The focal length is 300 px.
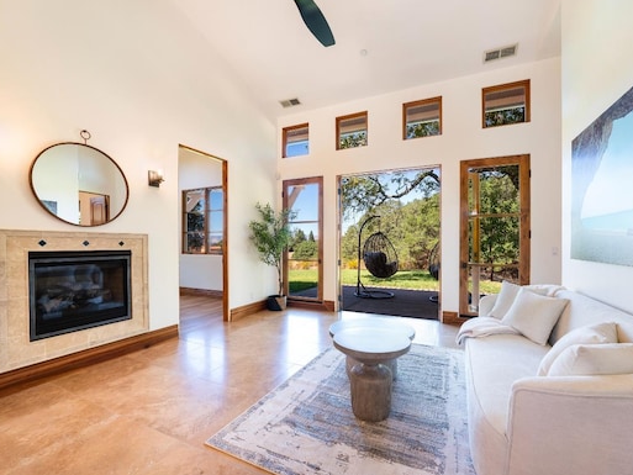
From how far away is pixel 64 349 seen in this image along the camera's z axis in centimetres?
304

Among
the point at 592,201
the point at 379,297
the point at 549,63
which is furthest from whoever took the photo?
the point at 379,297

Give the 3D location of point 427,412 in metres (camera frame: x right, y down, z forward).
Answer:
(0.81, 1.27, 2.07)

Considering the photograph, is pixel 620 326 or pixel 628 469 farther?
pixel 620 326

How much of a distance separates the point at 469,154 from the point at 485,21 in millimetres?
1600

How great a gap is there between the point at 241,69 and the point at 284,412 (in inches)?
195

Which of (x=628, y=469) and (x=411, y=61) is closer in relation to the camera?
(x=628, y=469)

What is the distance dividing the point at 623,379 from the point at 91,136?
448 cm

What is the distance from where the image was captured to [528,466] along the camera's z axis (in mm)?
1139

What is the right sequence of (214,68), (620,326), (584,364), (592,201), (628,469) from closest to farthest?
(628,469), (584,364), (620,326), (592,201), (214,68)

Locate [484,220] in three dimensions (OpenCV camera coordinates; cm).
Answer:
(248, -25, 421)

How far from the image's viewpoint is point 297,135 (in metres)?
5.85

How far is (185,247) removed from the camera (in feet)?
23.6

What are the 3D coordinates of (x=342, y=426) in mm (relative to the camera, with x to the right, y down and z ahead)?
(181, 1265, 1955)

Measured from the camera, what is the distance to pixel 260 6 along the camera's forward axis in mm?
3869

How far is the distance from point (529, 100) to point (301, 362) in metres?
4.51

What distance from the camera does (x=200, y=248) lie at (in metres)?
7.01

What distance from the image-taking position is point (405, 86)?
15.4ft

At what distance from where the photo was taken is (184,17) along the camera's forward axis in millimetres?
4204

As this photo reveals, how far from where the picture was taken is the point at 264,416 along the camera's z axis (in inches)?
83.5

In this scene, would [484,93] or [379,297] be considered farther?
[379,297]

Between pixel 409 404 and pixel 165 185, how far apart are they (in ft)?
12.3

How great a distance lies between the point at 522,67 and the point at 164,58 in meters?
4.78
